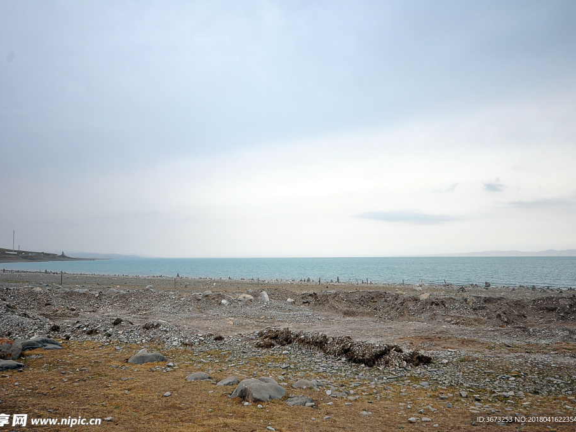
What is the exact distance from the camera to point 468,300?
29.2 m

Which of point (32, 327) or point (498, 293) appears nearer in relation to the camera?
point (32, 327)

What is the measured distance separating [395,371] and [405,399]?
114 inches

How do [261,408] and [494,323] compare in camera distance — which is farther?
[494,323]

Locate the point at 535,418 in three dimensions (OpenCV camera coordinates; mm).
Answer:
(6945, 5705, 9482)

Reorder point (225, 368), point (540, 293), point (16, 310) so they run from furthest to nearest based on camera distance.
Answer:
point (540, 293) → point (16, 310) → point (225, 368)

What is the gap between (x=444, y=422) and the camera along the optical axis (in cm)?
938

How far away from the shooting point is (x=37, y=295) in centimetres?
3446

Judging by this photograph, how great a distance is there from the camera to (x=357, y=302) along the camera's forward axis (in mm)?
34119

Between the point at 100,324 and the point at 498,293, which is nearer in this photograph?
the point at 100,324

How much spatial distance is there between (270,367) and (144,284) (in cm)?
5746

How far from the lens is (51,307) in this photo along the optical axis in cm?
3113

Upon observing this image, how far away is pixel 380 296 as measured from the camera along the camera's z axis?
3499cm

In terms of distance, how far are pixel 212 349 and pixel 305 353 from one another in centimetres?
502

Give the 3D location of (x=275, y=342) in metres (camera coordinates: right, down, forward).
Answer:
(-0.66, 7.03, 18.97)

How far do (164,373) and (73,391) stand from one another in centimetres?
335

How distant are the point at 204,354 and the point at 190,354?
0.75 m

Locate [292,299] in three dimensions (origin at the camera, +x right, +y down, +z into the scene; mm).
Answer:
(490, 9040, 36699)

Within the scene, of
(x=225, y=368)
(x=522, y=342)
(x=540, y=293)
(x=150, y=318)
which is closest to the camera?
(x=225, y=368)

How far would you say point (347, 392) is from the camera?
39.3 feet

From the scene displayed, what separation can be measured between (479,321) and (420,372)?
48.8 feet

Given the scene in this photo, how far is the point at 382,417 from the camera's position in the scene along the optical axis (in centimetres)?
987

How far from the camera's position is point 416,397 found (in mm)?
11397
